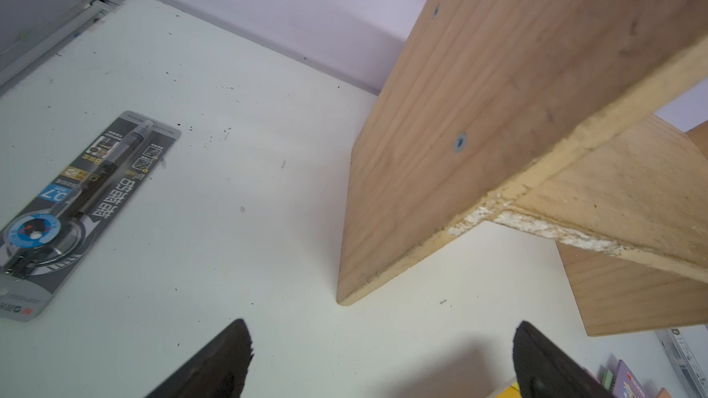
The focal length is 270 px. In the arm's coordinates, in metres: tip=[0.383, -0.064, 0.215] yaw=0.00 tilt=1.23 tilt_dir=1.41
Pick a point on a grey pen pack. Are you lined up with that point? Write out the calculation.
Grey pen pack: at (132, 151)
Spot straight below the gripper: (285, 391)
Offset right in the image ≈ -0.194 m
Offset up in the image ≈ 0.174 m
Image right, in the arm's axes = (cos(yaw), sin(yaw)) = (cos(0.00), sin(0.00)) = (1.000, 0.000)
Image up, in the arm's axes = (-sin(yaw), cos(yaw)) = (0.000, 1.000)
Move = offset right · image right + offset up · image up = -0.194 · (1.000, 0.000) + 0.174 · (0.000, 1.000) = (-0.194, 0.174) m
Goal = tip + move = (0.383, -0.064) + (-0.194, 0.174) = (0.189, 0.110) m
Distance to move = √((-0.194)² + 0.174²) = 0.261 m
Lined up (within 0.02 m)? 0.261 ≥ 0.02, so no
